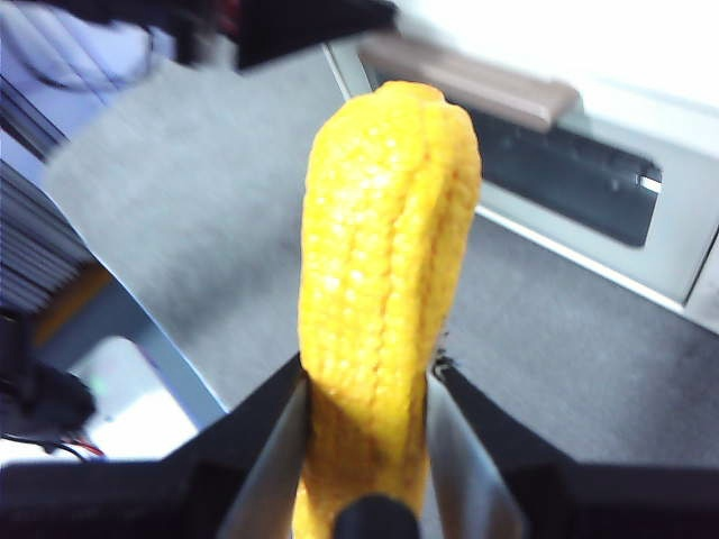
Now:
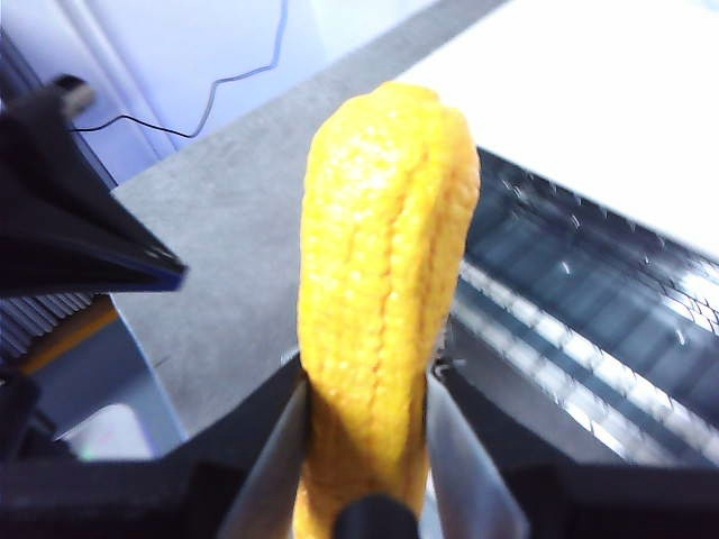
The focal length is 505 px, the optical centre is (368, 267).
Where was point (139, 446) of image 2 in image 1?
[146, 372]
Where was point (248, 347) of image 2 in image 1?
[229, 266]
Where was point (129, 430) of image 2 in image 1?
[133, 357]
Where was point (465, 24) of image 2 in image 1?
out of view
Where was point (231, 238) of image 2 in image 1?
[194, 169]
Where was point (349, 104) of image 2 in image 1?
moved
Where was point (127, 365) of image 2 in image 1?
[127, 321]
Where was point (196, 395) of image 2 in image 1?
[188, 317]
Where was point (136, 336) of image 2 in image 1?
[121, 275]
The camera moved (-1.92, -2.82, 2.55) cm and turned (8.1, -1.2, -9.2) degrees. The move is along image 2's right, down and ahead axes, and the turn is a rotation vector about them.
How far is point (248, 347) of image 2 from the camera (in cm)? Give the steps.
In image 1: (229, 266)
Lens distortion: small
With the camera's turn undone = (229, 266) rotated by (-8.1, 1.2, 9.2) degrees = (236, 316)
Parallax in y = 316 - 347 = -31 px
Pixels from centre = 316 - 267 = 49 px
Depth = (focal length · move down - pixels from centre · move ahead) / parallax = (505 · (-2.82) - 49 · 2.55) / (-31) = (-1424.1 - 124.95) / (-31) = -1549.05 / (-31) = 50.0 cm
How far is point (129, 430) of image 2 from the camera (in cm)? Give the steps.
In image 1: (133, 357)
Lens distortion: small
With the camera's turn undone = (133, 357) rotated by (-8.1, 1.2, 9.2) degrees = (121, 392)
Parallax in y = 392 - 430 = -38 px
Pixels from centre = 392 - 267 = 125 px
Depth = (focal length · move down - pixels from centre · move ahead) / parallax = (505 · (-2.82) - 125 · 2.55) / (-38) = (-1424.1 - 318.75) / (-38) = -1742.85 / (-38) = 45.9 cm
